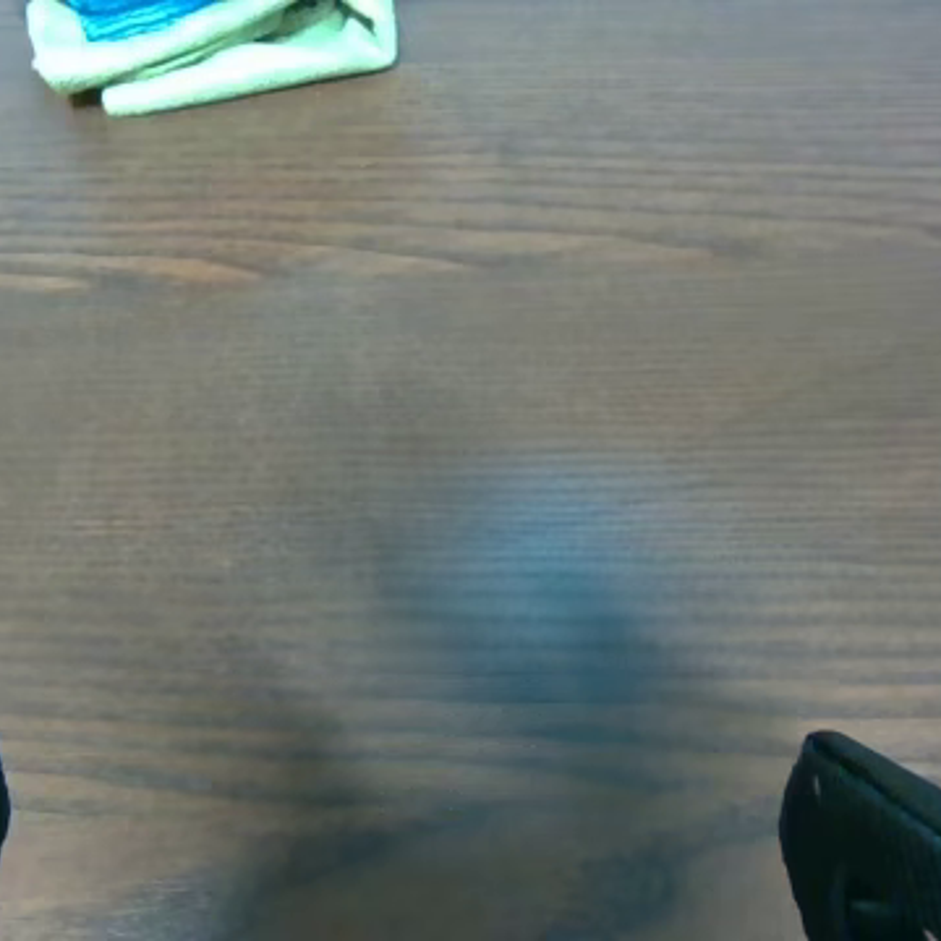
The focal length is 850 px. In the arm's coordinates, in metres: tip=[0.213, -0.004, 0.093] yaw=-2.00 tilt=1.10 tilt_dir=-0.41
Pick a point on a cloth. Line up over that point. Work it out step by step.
Cloth: at (173, 53)
Going straight down, the gripper lands at: (393, 930)
Error right in the picture ≈ -0.092 m
Error up in the picture ≈ 0.318 m
Picture right, in the arm's axes = (cos(yaw), sin(yaw)) = (cos(-2.00), sin(-2.00)) = (-0.416, -0.909)
Picture up, in the arm's axes = (-sin(yaw), cos(yaw)) = (0.909, -0.416)
Move = error right · picture right + error up · picture up = -0.092 · (-0.416, -0.909) + 0.318 · (0.909, -0.416) = (0.327, -0.049) m
Target = tip + move = (0.213, -0.004) + (0.327, -0.049) = (0.540, -0.053) m
Distance to move = √(0.327² + (-0.049)²) = 0.331 m
Lined up before moving (within 0.02 m)? 0.331 ≥ 0.02, so no
